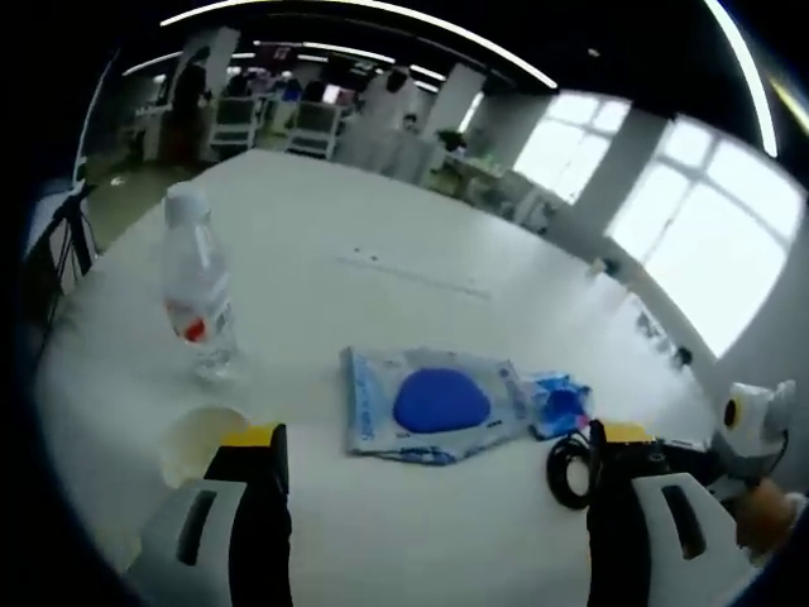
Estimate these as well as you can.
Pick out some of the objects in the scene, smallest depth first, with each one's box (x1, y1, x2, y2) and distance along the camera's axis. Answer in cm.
wet wipes pack: [343, 348, 530, 465]; 26.2 cm
black cable coil: [546, 431, 592, 511]; 30.3 cm
small blue plastic packet: [523, 373, 592, 440]; 34.8 cm
office chair: [286, 101, 341, 161]; 181.6 cm

